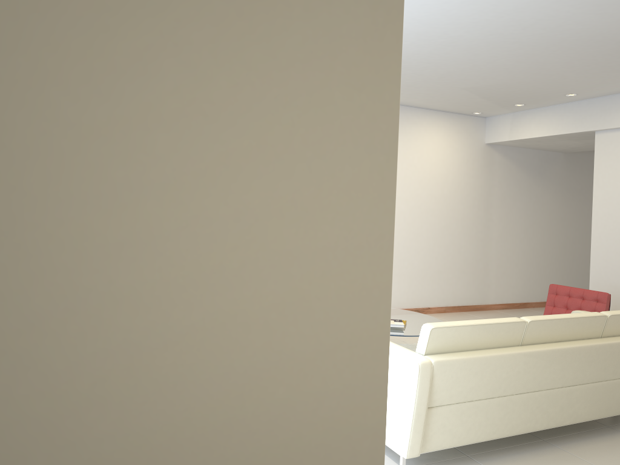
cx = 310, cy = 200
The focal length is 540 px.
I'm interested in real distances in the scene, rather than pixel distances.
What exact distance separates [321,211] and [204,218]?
0.74 ft

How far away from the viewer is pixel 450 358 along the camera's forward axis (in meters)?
3.11

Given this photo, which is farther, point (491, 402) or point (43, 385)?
point (491, 402)

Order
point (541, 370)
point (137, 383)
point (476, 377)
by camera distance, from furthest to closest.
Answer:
1. point (541, 370)
2. point (476, 377)
3. point (137, 383)

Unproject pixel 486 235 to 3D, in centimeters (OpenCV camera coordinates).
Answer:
(293, 57, 889)

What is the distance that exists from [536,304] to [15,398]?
385 inches

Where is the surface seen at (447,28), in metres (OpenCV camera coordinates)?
(1.21, -1.51, 4.69)

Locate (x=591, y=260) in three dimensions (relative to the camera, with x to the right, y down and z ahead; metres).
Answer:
(3.75, 0.79, 7.12)

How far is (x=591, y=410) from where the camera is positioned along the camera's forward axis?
149 inches

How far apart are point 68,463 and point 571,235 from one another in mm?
10317

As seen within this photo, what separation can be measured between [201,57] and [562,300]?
20.1ft

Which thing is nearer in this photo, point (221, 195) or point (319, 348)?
point (221, 195)

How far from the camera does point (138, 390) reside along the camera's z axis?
0.87 m

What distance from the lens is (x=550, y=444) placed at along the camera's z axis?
3736 mm

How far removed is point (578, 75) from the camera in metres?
6.02

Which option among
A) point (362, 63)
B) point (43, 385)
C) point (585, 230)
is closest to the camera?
point (43, 385)

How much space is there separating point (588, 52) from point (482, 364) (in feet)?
11.6

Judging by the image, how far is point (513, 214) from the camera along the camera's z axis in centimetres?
915

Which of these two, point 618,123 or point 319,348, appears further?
point 618,123

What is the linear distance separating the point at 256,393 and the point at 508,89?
6668 mm

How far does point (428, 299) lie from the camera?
8.39 m

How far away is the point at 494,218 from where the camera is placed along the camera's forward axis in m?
8.97

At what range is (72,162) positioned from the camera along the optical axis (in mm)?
829
